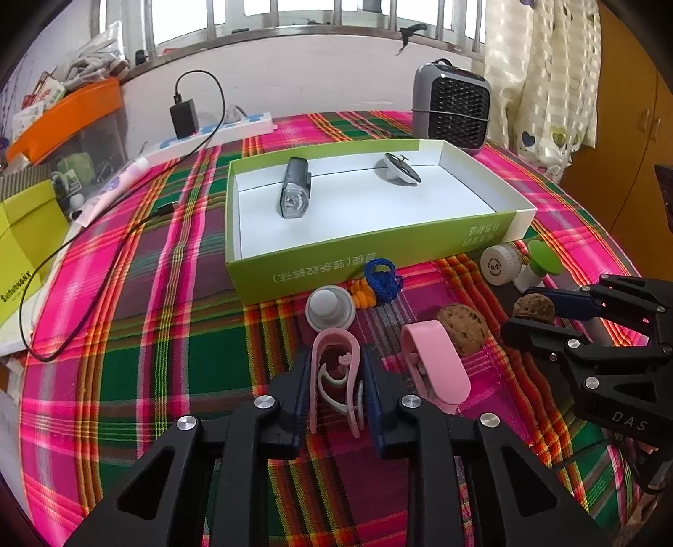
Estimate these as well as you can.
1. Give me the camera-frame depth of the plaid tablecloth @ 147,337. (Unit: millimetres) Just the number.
133
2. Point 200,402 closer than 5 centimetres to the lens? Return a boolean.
False
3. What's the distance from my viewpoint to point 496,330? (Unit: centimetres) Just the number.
13.6
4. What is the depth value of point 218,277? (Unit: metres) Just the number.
0.163
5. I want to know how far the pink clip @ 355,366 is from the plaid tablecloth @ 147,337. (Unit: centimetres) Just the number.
13.2
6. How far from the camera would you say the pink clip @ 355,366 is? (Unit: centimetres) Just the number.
10.8
